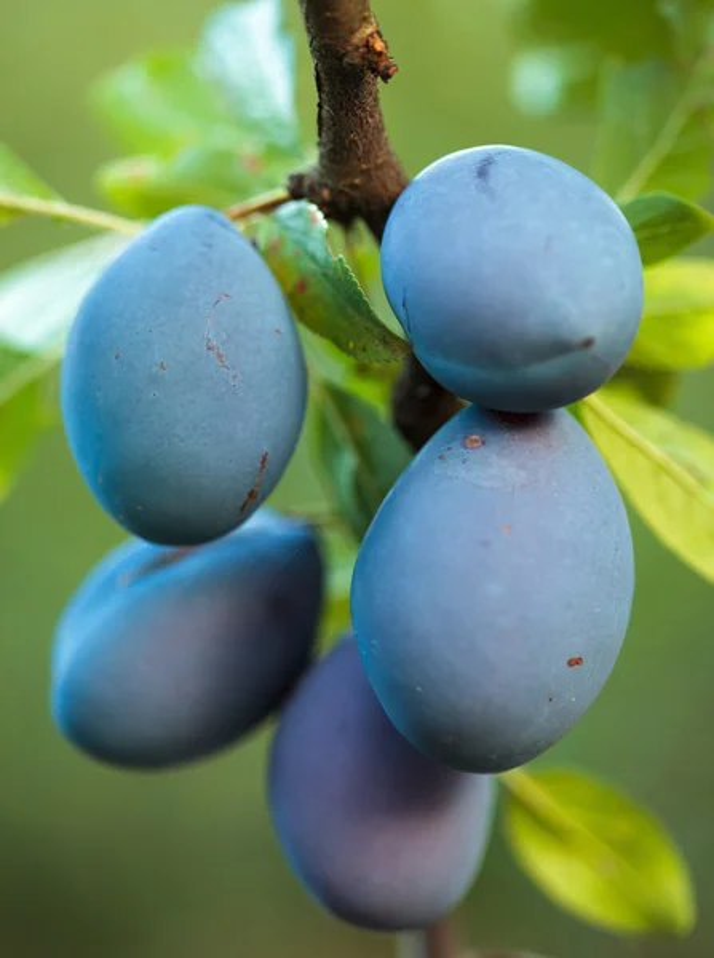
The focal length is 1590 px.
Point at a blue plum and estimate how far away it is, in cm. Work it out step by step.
Position in the image: (495, 589)
Opposite edges: (457, 765), (531, 417)
Span in the image = sqrt((531 - 457)^2 + (765 - 417)^2) = 356 px
True span ≈ 4.0 cm
Distance from the camera = focal length * true span / span in the image = 1590 * 4.0 / 356 = 17.9 cm
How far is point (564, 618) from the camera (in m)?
0.176
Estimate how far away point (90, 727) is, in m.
0.225
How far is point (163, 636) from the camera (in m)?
0.224
